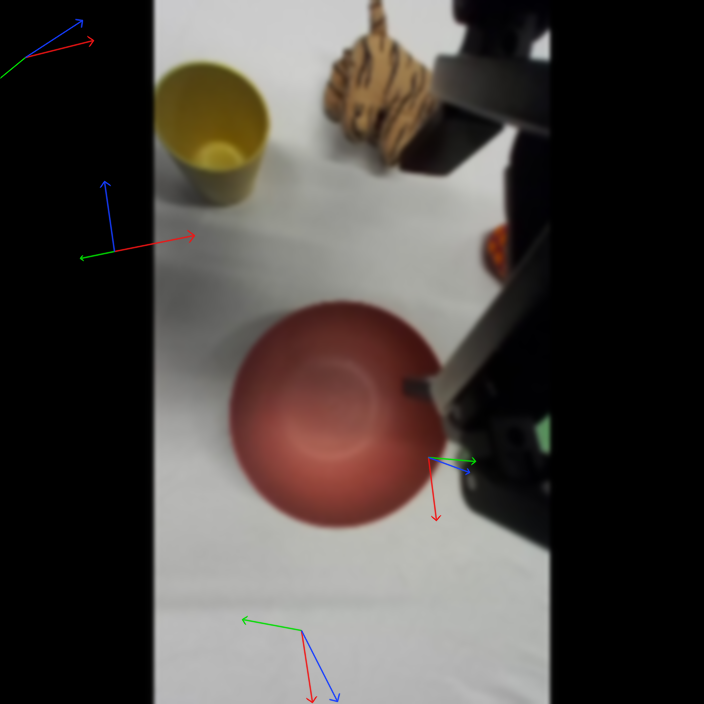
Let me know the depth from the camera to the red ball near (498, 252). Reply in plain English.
Somewhere near 38.7 centimetres.
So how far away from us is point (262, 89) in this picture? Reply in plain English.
The camera is 35.3 centimetres from point (262, 89).
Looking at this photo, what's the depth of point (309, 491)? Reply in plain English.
Roughly 30.9 centimetres.
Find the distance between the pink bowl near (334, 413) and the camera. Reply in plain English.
I'd estimate 34.7 centimetres.
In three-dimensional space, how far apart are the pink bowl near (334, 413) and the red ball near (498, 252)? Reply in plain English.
Roughly 23.0 centimetres.
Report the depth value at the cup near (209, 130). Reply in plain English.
32.4 centimetres, roughly.
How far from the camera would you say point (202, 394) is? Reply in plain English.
I'd estimate 32.6 centimetres.
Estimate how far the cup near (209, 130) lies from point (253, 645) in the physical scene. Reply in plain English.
Roughly 43.9 centimetres.
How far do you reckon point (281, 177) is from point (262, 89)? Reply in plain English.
~8.4 centimetres
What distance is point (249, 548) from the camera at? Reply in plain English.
About 32.6 centimetres from the camera.
